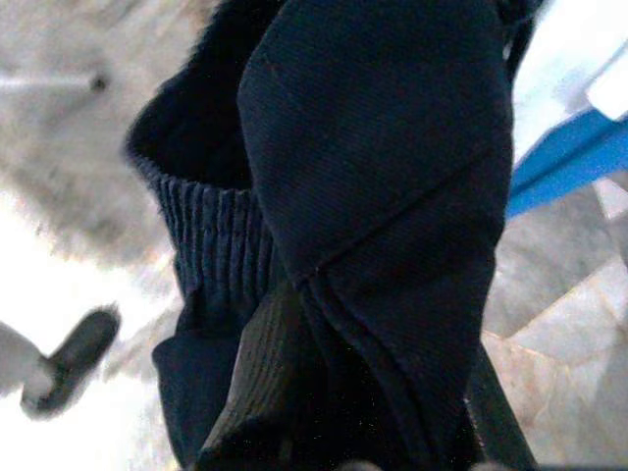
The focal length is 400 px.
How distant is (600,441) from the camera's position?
703 millimetres

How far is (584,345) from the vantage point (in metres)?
0.757

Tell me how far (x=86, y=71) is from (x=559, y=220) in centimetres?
110.9

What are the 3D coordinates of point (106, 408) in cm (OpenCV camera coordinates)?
(-34.1, 29.3, 65.0)

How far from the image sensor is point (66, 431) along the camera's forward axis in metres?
0.631

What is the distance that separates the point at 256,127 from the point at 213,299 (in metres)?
0.056

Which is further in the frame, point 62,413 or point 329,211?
point 62,413

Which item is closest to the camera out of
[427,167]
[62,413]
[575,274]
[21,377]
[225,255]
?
[427,167]

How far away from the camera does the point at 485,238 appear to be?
0.060 metres

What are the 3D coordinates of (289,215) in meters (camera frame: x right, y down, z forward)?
(-0.004, -0.002, 0.063)

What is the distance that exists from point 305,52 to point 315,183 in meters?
0.021

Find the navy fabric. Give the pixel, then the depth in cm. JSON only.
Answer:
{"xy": [373, 196], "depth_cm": 5.8}

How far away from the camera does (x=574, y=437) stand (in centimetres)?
70.5

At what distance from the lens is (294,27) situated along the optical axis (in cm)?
6.3

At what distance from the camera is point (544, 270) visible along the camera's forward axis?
805 mm

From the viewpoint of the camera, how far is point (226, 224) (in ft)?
0.313

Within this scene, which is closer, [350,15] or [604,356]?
[350,15]

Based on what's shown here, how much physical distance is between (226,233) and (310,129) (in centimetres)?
4.3
